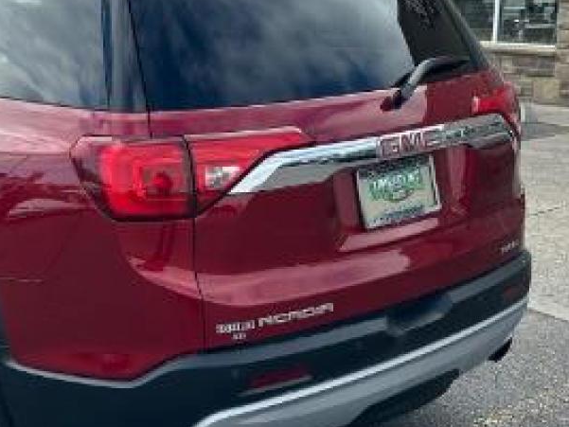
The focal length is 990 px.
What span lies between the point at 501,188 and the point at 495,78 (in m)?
0.40

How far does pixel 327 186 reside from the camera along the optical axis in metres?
2.71

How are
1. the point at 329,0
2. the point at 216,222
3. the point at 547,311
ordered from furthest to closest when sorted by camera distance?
the point at 547,311 > the point at 329,0 > the point at 216,222

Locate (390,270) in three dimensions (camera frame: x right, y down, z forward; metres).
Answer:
(0.30, 0.16, 2.87)

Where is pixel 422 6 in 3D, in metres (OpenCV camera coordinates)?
(0.45, -0.69, 3.36)

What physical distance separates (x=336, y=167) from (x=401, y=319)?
54cm

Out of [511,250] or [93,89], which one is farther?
[511,250]

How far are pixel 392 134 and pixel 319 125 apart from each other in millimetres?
266

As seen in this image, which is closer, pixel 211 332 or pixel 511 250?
pixel 211 332

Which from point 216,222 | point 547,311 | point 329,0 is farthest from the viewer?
point 547,311

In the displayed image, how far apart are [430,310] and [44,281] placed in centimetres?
115

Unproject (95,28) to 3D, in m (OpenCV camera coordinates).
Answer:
(-0.52, -0.51, 2.69)

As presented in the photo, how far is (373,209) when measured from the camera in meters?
2.85

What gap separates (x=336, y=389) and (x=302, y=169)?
614mm

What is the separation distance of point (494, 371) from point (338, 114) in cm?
205

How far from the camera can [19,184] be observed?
268 cm

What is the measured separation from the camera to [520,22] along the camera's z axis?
1330cm

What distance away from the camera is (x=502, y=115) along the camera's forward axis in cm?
339

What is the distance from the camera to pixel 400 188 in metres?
2.93

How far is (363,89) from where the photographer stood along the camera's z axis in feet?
9.53

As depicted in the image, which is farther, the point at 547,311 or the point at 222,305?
the point at 547,311

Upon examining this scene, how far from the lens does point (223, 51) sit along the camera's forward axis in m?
2.70

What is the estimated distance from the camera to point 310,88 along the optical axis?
2.78 metres
